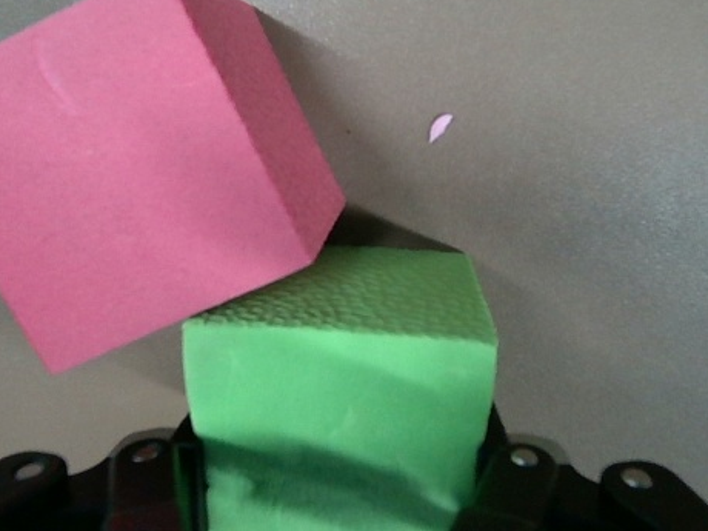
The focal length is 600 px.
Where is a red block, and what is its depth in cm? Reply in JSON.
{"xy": [106, 163], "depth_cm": 10.7}
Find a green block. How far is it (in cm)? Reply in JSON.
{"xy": [337, 396], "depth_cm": 11.3}
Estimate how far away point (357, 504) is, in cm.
11.8
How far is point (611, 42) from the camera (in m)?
0.16
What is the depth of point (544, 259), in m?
0.17
